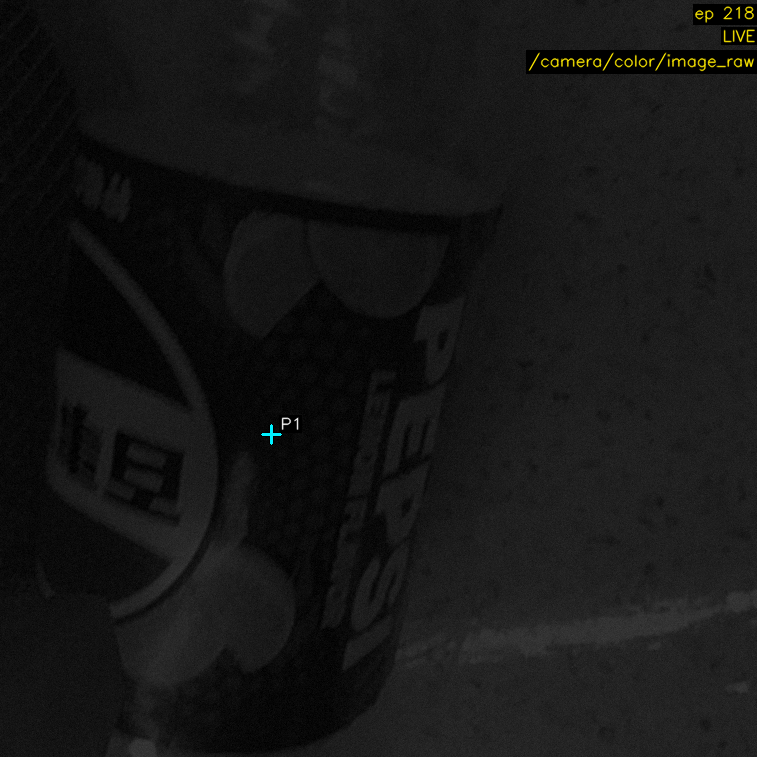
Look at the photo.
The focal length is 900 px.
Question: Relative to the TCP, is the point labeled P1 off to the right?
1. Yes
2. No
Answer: 2

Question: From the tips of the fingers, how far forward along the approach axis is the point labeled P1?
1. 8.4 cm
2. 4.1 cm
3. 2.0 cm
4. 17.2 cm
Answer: 3

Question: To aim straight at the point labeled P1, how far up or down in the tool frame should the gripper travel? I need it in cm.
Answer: up: 1.1 cm

